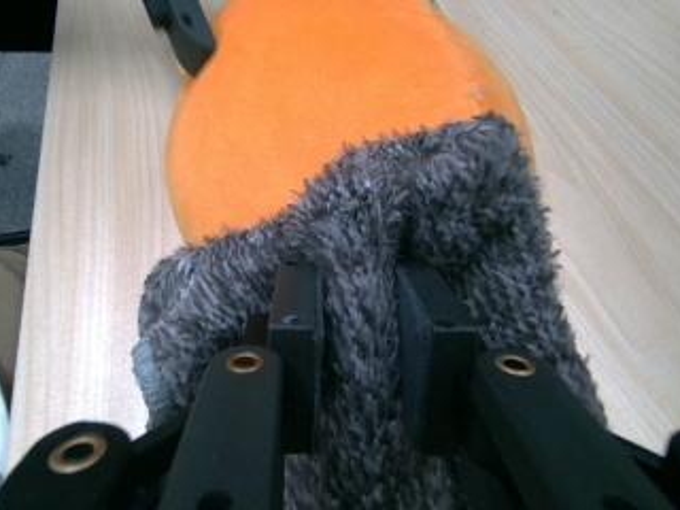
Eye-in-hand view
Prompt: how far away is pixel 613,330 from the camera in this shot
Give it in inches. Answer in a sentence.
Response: I'd estimate 7.5 inches.

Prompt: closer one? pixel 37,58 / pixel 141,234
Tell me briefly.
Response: pixel 141,234

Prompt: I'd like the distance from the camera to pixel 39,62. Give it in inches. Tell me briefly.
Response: 53.5 inches, roughly.

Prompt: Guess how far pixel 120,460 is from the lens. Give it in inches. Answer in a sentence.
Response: Its depth is about 2.1 inches.

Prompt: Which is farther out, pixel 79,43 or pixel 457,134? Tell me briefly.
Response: Pixel 79,43.

